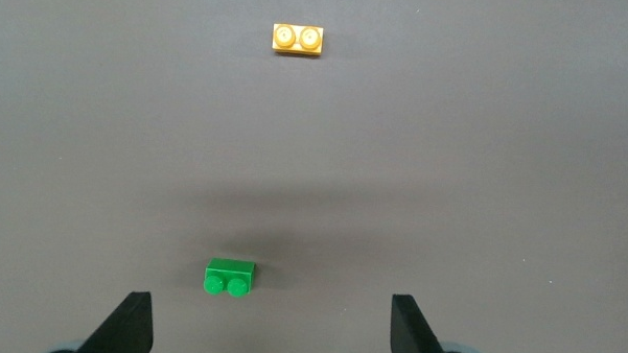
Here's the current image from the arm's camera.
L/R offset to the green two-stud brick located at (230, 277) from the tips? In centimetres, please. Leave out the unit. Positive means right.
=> -8.3
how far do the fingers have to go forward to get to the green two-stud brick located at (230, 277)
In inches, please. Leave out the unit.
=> 14.6
